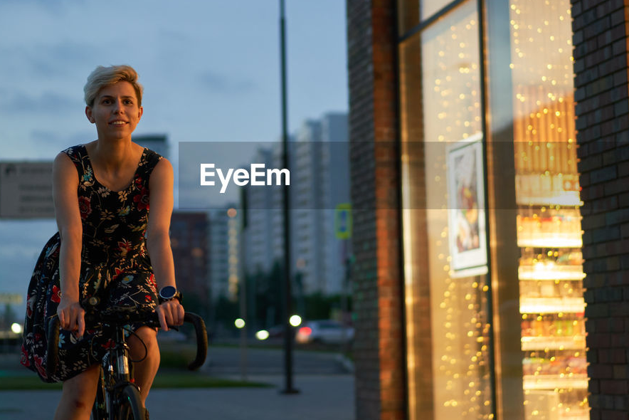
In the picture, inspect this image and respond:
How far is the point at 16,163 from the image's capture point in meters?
26.8

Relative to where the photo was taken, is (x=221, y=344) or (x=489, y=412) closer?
(x=489, y=412)

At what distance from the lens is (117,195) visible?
155 inches

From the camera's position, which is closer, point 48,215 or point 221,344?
point 48,215

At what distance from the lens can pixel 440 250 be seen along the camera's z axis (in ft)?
29.3

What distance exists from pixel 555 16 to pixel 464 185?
189 centimetres

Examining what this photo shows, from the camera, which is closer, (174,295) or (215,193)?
(174,295)

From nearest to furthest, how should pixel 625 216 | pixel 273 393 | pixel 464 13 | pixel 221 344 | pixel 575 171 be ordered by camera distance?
1. pixel 625 216
2. pixel 575 171
3. pixel 464 13
4. pixel 273 393
5. pixel 221 344

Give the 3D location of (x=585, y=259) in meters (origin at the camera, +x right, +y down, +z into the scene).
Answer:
(1.65, 0.30, 6.14)

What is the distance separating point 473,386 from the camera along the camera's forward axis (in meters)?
8.36

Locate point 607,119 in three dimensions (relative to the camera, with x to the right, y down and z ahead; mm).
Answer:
(1716, -528, 5882)

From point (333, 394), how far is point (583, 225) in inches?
497

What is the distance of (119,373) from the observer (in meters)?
3.74

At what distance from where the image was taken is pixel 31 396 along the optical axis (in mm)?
15840

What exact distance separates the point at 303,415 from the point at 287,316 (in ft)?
17.8

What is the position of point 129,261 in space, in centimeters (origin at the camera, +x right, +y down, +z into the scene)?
(-74, 21, 404)

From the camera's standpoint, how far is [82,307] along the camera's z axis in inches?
148

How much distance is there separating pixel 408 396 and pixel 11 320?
28.8 meters

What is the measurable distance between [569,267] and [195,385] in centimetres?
1425

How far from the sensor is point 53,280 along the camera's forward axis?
3.93 meters

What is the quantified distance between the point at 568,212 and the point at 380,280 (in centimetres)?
275

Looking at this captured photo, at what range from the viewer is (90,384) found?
13.1 ft

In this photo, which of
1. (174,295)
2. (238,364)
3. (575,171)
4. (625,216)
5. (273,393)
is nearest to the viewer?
(174,295)
